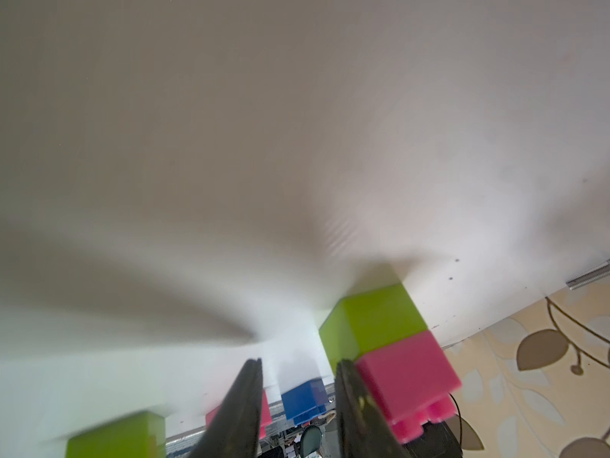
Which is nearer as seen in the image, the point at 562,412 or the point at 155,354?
the point at 155,354

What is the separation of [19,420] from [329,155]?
0.383 ft

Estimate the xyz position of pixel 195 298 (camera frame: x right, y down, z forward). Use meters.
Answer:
(-0.026, 0.016, 0.060)

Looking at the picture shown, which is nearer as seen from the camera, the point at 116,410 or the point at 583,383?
the point at 116,410

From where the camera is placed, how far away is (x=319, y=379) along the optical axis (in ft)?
0.783

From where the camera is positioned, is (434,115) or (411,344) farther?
(411,344)

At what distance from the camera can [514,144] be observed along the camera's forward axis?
0.056 meters

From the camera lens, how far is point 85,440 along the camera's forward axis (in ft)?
0.349

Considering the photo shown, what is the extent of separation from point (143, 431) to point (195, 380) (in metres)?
0.035

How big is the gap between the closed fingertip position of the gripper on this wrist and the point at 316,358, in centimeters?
7.3

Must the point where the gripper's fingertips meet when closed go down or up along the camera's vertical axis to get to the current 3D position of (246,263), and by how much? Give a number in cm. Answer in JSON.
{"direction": "up", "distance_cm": 4.3}

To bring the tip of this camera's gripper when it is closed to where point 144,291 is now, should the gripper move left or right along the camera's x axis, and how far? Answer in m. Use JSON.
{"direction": "left", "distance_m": 0.031}

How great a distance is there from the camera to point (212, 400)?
5.80 inches

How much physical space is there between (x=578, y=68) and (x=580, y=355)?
720 millimetres

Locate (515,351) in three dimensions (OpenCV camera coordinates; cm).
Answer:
(46.9, 25.5, 58.0)

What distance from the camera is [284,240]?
56mm

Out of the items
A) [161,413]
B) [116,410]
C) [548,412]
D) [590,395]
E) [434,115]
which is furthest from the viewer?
[548,412]

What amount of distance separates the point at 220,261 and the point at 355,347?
0.190 ft

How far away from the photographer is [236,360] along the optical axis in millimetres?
106

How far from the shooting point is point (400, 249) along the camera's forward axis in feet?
0.266

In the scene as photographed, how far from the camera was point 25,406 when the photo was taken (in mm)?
70

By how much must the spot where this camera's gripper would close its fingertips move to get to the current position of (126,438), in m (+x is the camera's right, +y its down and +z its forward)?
(-0.076, 0.036, 0.014)

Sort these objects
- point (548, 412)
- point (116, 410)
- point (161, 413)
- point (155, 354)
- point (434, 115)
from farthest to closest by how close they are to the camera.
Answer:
point (548, 412) > point (161, 413) > point (116, 410) > point (155, 354) > point (434, 115)

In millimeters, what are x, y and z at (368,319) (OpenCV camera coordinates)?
(23, 31, 92)

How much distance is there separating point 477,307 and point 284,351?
23.0cm

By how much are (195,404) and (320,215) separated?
14.2cm

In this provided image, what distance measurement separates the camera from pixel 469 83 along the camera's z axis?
0.041 meters
